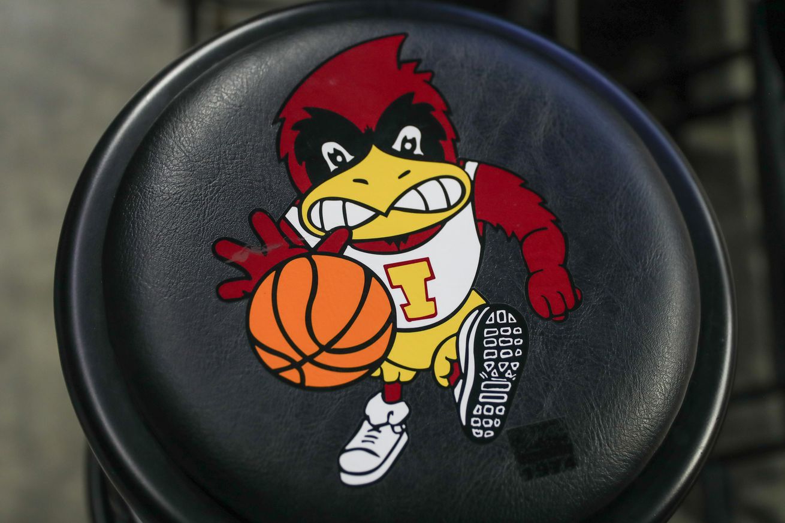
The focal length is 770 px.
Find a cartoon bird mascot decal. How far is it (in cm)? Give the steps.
Location: (392, 254)
Opposite edges: (347, 50), (404, 446)
Apparent size = sqrt((404 - 347)^2 + (446 - 50)^2) = 400 px
True size ≈ 21.0 cm
Distance from the camera = focal length * true size / apparent size = 770 * 21.0 / 400 = 40.4 cm
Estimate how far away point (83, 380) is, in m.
0.372
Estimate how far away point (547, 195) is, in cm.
42.3
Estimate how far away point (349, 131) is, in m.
0.423
